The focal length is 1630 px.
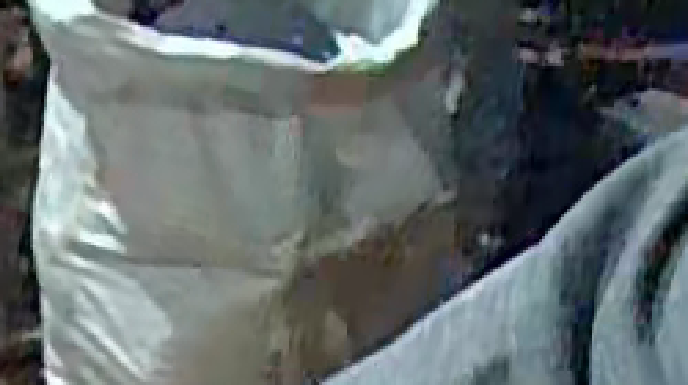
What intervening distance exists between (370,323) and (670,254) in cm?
95.4

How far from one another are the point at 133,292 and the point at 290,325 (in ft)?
0.375

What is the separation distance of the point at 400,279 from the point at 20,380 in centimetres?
33.8

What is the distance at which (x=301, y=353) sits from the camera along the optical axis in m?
1.179

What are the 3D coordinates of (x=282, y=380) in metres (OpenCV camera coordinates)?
(-0.045, 0.137, 1.191)

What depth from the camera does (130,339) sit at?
3.867 feet

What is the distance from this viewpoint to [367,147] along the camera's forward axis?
1.118 meters

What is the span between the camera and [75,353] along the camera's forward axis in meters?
1.207

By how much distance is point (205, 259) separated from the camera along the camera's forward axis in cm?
113.9

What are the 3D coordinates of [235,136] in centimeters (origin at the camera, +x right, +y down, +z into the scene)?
(-7.2, -3.7, 107.6)

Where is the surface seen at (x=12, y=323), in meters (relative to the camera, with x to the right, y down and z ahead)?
(-0.269, 0.107, 1.312)

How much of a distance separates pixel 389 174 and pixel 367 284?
3.80 inches

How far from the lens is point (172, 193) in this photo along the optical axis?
1.113m

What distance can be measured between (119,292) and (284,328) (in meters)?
0.122

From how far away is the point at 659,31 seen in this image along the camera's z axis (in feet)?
6.819

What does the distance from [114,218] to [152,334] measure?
90 millimetres

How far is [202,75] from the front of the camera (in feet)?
3.432

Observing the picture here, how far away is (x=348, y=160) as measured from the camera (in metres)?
1.107
